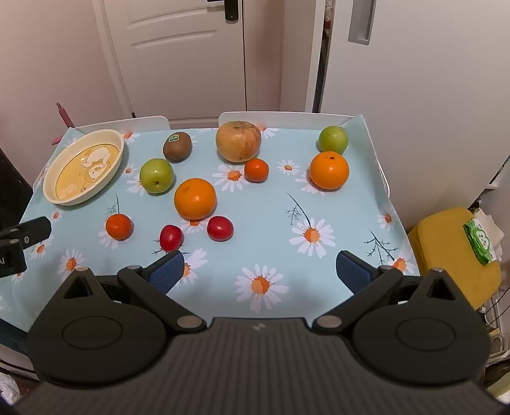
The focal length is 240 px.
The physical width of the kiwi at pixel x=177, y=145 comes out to 5.3 centimetres.
